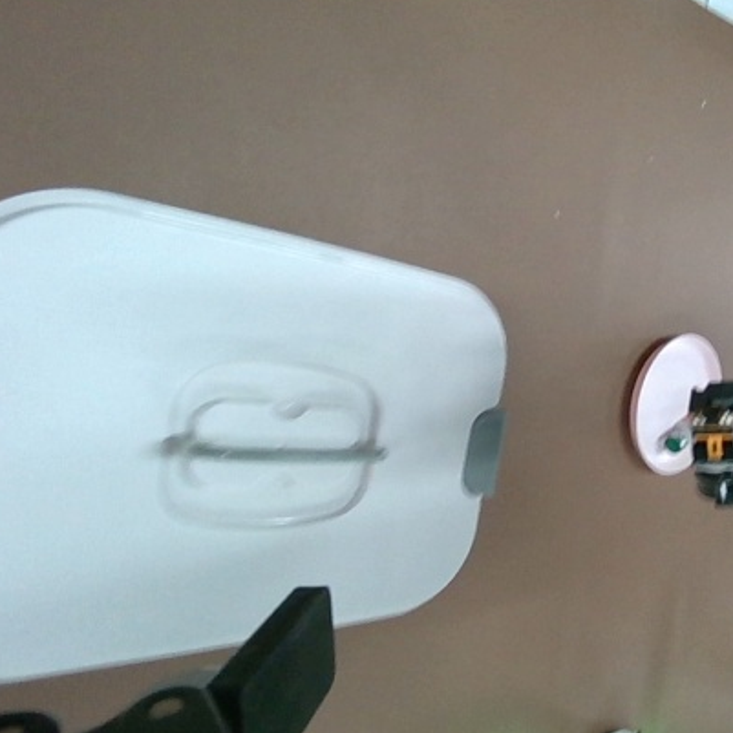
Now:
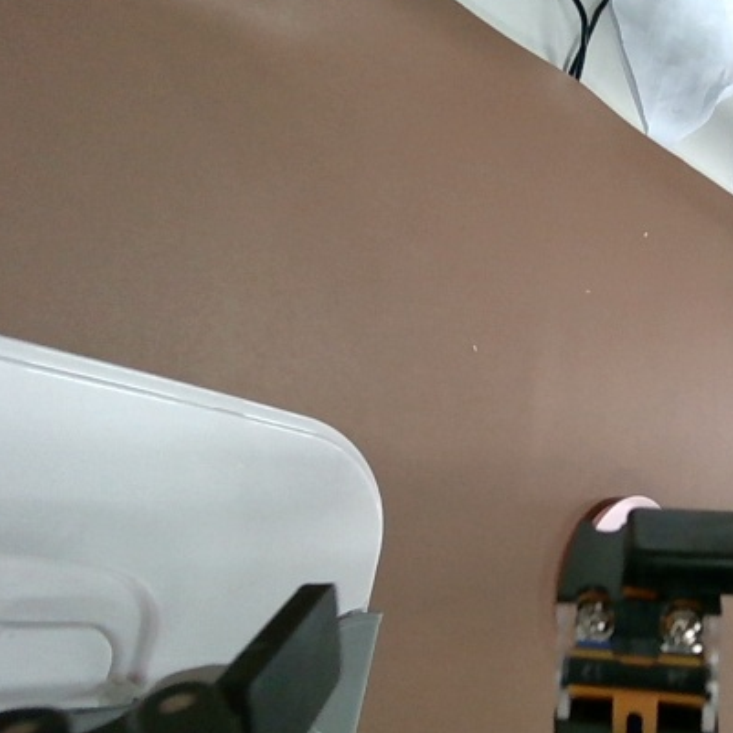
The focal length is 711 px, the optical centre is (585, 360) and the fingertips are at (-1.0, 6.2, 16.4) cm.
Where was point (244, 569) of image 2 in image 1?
[422, 378]
